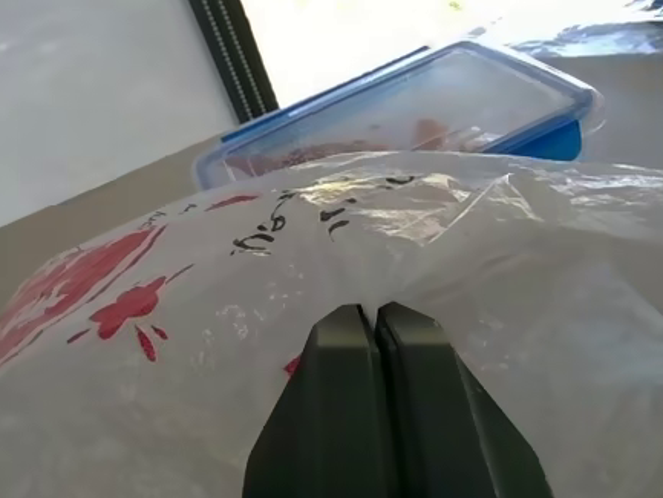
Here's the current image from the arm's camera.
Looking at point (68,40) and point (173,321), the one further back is point (68,40).
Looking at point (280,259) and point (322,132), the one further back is point (322,132).
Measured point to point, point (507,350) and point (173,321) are 2.8 inches apart.
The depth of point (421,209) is 4.8 inches.
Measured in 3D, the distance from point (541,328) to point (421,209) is 1.3 inches.
